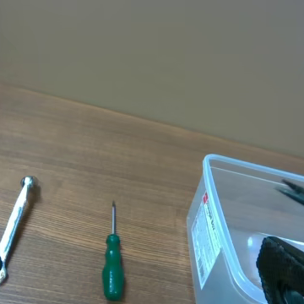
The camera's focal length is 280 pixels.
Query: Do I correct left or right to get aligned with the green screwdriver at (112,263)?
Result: left
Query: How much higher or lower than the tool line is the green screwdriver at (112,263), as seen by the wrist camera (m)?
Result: down: 0.145 meters
